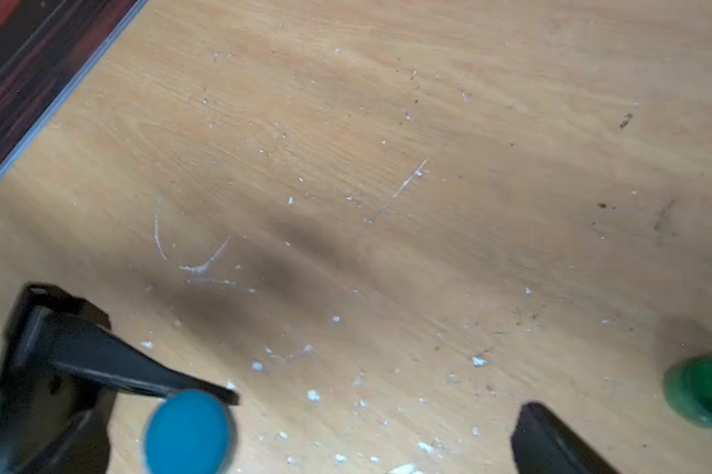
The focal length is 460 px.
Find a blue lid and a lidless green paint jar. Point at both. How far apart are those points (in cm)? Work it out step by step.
Blue lid: at (189, 428), depth ≈ 16.9 cm
Lidless green paint jar: at (709, 389), depth ≈ 24.1 cm
Gap across the image ≈ 25.9 cm
Depth gap = 24.1 − 16.9 = 7.2 cm
Total distance = √(gap across the image² + depth gap²) = √(25.9² + 7.2²) = 26.9 cm
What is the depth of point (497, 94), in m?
0.394
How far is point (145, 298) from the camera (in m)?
0.415
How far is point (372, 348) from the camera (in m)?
0.333
